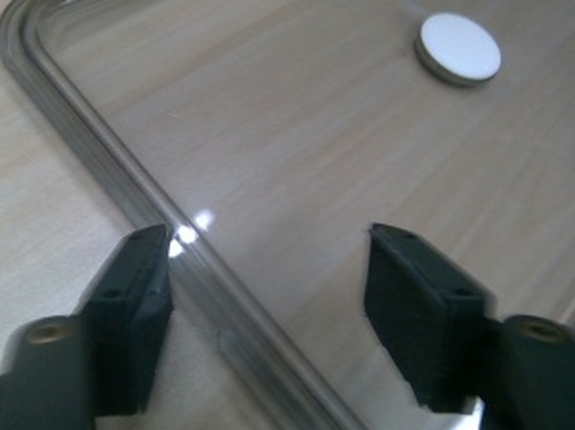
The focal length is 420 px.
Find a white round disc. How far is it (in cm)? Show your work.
Position in the image: (457, 43)
Edges: (421, 34), (499, 60)
Span in the image = √((499 - 421)² + (60 - 34)²) = 82 px
True span ≈ 3.6 cm
Distance = focal length × true span / span in the image = 420 × 3.6 / 82 = 18.4 cm
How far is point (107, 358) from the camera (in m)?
0.067
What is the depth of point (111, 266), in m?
0.077
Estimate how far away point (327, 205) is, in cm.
13.7
